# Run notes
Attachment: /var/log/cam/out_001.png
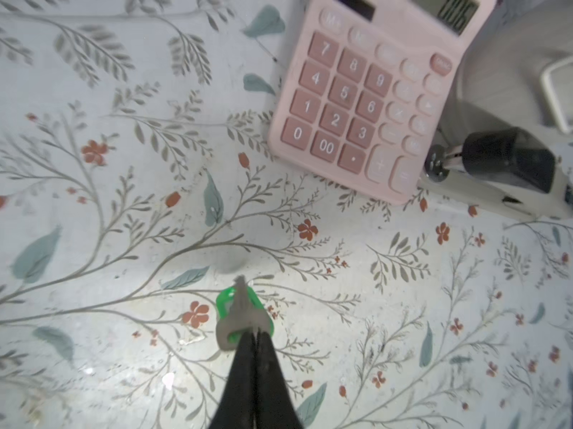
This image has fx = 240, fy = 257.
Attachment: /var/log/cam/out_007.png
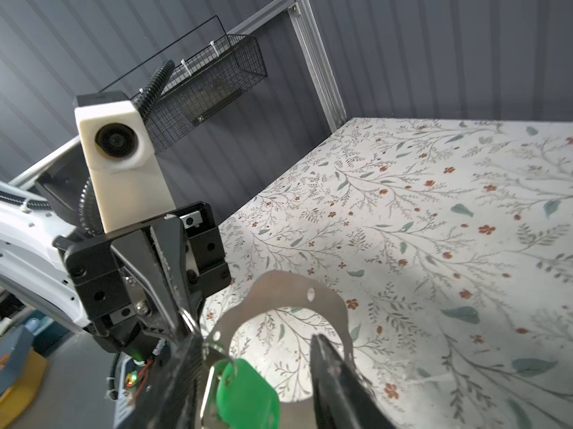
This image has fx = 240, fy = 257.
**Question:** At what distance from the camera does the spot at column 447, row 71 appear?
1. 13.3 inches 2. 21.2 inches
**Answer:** 2.

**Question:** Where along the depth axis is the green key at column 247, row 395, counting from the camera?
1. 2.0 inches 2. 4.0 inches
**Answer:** 2.

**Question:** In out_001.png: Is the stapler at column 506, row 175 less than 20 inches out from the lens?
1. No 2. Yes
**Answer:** 2.

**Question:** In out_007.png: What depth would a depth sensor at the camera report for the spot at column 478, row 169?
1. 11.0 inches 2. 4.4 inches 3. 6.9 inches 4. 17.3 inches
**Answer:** 4.

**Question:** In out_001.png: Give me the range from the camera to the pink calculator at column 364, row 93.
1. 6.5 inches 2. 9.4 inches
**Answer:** 1.

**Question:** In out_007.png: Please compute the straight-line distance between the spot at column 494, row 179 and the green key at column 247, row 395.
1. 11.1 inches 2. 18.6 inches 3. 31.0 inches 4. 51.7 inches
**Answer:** 2.

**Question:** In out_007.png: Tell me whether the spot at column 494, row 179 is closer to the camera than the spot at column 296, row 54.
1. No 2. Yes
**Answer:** 2.

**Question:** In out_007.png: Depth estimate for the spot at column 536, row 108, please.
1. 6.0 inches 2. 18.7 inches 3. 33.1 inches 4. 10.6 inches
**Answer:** 2.

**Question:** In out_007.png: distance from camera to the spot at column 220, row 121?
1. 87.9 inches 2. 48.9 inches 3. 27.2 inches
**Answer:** 3.

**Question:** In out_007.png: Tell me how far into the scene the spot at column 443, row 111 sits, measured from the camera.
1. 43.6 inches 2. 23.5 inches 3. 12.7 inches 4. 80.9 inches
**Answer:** 2.

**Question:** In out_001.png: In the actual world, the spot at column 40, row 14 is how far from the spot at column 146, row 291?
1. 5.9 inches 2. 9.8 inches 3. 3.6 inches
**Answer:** 1.

